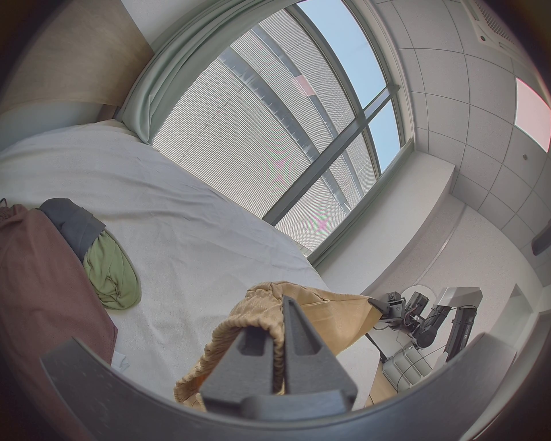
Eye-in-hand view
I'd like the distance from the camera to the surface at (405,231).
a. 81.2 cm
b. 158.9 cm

b.

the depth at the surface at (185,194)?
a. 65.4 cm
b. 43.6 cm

a.

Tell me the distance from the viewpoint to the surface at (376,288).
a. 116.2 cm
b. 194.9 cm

b.

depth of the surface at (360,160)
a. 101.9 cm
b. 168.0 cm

b.

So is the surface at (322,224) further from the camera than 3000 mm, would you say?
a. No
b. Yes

a.

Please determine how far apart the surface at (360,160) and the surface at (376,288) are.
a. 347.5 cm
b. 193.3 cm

b.

